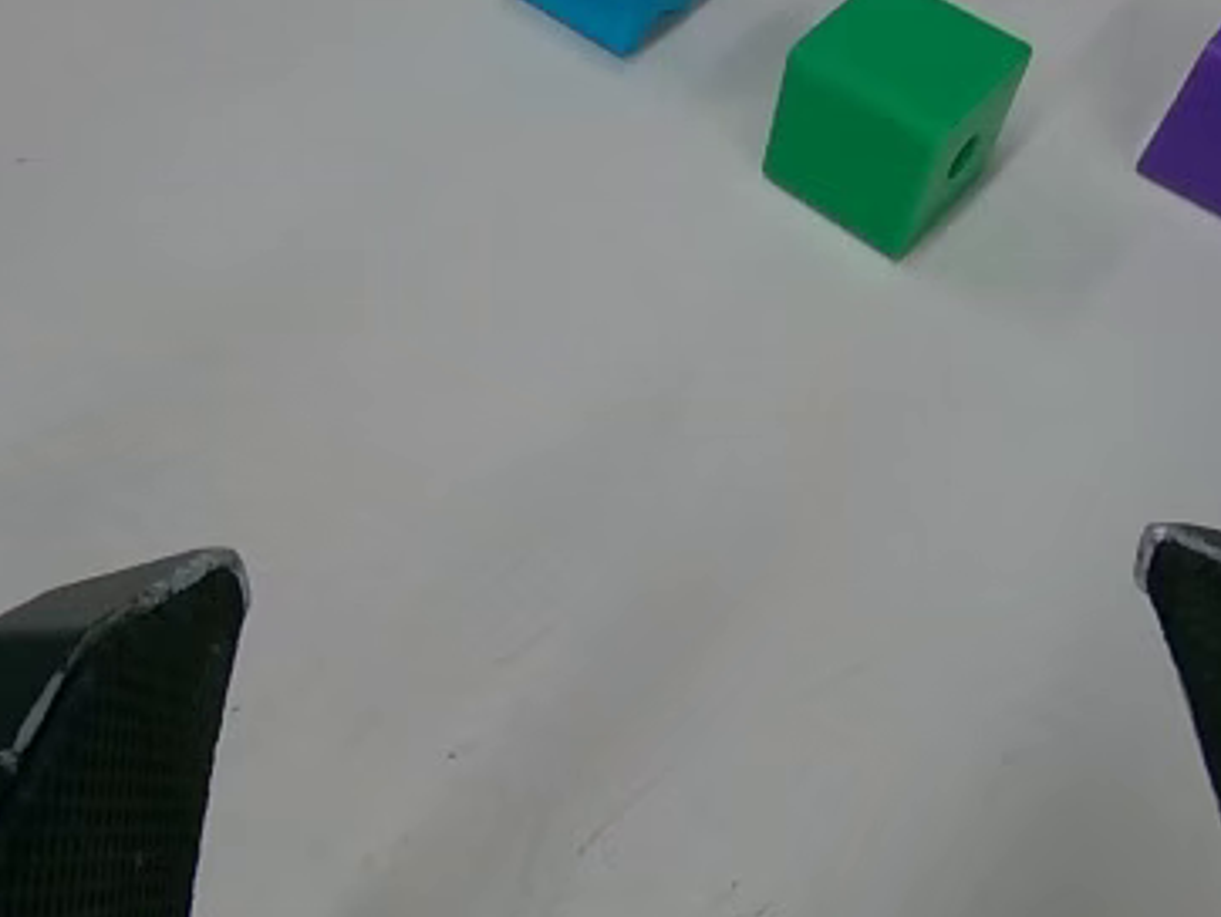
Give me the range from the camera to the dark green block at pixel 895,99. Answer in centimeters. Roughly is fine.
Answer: 20 centimeters
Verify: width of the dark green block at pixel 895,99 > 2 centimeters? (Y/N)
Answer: Y
